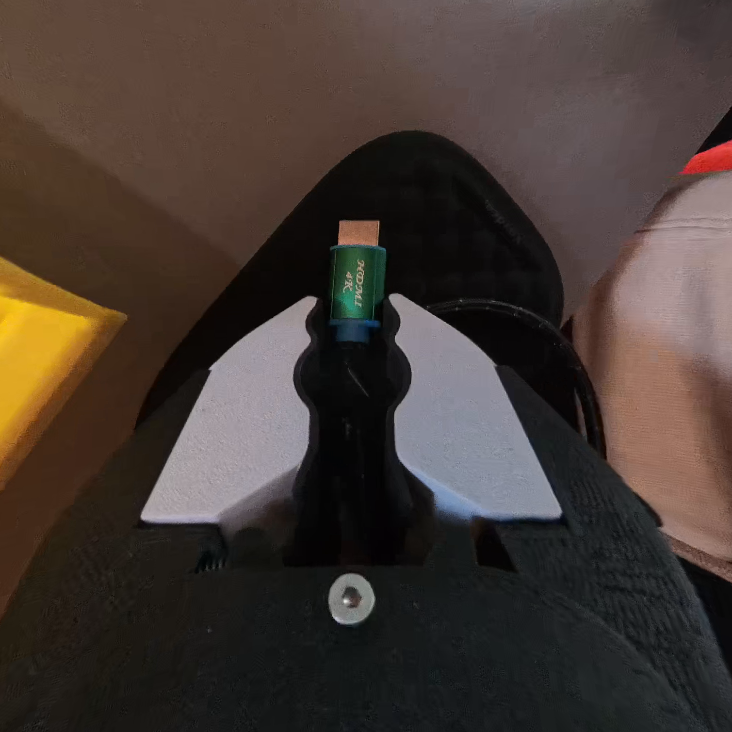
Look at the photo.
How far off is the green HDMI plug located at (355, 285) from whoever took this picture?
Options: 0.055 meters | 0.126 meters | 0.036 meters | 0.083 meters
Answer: 0.126 meters
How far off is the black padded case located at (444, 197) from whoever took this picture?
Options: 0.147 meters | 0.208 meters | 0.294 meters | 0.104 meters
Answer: 0.147 meters
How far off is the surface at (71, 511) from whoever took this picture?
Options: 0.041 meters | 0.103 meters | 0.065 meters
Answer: 0.065 meters
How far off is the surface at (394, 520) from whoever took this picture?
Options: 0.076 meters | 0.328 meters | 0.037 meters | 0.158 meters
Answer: 0.158 meters
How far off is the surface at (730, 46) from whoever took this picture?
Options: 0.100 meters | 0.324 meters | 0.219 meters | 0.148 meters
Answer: 0.219 meters
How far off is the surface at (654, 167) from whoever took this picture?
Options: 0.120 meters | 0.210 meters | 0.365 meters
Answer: 0.210 meters
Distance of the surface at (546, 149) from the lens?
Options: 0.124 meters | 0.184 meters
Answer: 0.184 meters
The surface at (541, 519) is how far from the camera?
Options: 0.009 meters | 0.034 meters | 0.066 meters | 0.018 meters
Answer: 0.066 meters
